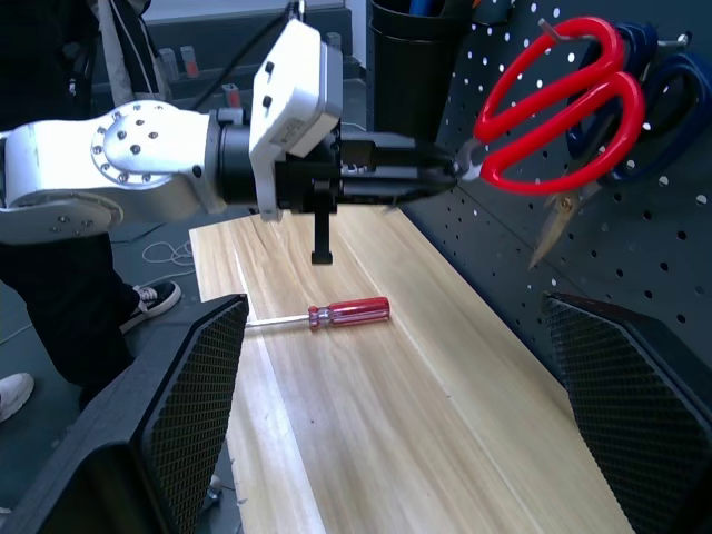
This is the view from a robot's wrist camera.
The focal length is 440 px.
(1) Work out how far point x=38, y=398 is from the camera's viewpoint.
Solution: The camera is 119.2 cm from point x=38, y=398.
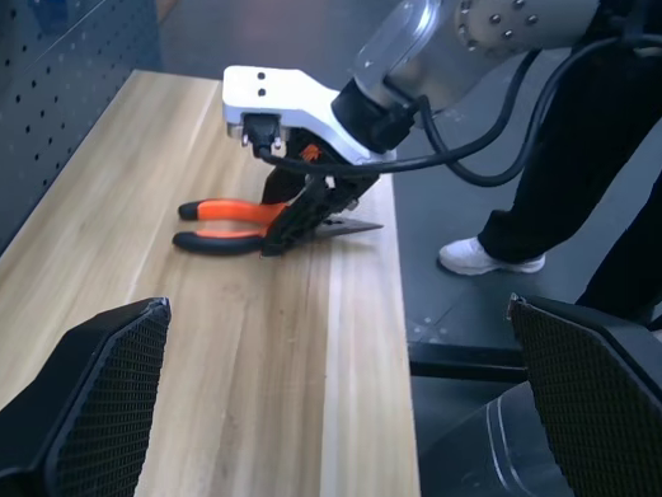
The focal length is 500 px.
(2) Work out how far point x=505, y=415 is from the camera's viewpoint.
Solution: The camera is 44.8 cm from point x=505, y=415.
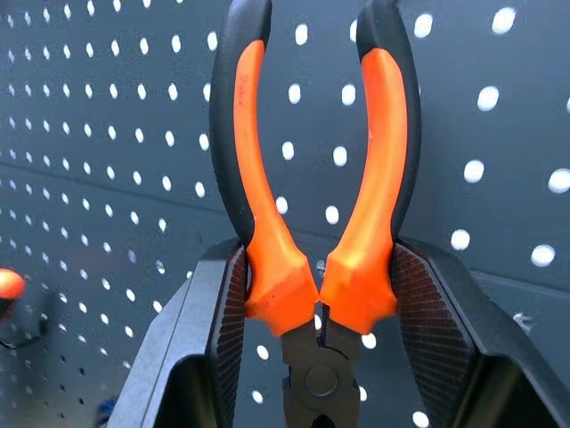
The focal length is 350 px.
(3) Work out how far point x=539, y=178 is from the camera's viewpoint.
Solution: The camera is 11.1 cm from point x=539, y=178.
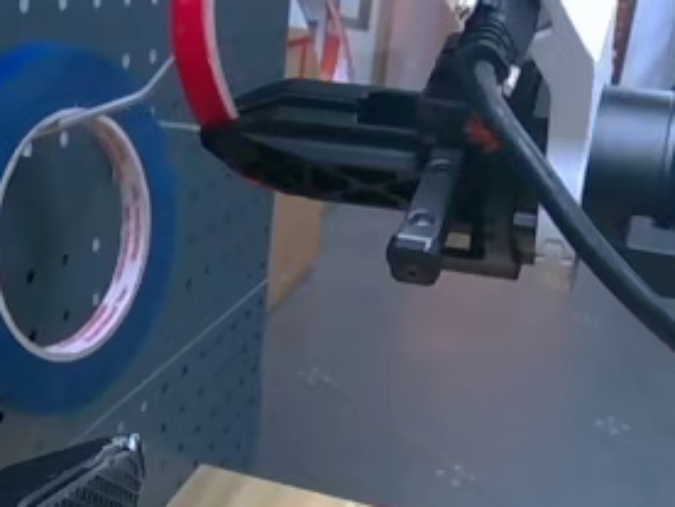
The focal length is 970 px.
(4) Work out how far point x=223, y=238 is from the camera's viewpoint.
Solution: The camera is 58.5 cm from point x=223, y=238.
